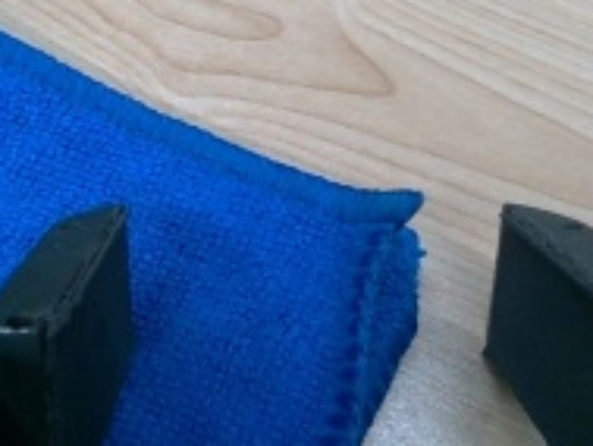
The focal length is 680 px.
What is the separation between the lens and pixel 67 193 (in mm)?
100

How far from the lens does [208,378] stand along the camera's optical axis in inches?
3.54

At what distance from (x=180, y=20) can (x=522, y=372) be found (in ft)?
0.303

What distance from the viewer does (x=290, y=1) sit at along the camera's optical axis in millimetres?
137

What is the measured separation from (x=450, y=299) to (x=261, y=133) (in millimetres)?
44

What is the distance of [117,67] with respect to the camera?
131 millimetres

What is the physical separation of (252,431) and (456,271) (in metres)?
0.045

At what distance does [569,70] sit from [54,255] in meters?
0.100

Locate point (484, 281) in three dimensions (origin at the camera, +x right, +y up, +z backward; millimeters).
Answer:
(31, -9, -114)

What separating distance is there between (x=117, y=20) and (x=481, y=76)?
2.85 inches

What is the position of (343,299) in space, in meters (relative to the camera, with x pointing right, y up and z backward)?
(0.006, -0.010, -0.093)

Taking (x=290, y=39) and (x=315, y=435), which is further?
(x=290, y=39)

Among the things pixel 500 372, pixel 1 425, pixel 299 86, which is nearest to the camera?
pixel 1 425

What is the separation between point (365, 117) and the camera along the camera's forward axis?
126mm

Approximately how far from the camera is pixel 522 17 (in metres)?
0.135

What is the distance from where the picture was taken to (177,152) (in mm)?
103

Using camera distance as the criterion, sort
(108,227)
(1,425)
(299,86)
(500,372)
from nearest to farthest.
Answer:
1. (1,425)
2. (108,227)
3. (500,372)
4. (299,86)

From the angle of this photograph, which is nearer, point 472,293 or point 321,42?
point 472,293

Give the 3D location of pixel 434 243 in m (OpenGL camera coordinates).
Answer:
(0.023, -0.003, -0.116)

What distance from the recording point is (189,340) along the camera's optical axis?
0.301 feet

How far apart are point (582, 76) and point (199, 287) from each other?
0.273 ft

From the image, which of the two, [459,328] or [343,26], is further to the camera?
[343,26]

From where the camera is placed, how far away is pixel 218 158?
4.03 inches
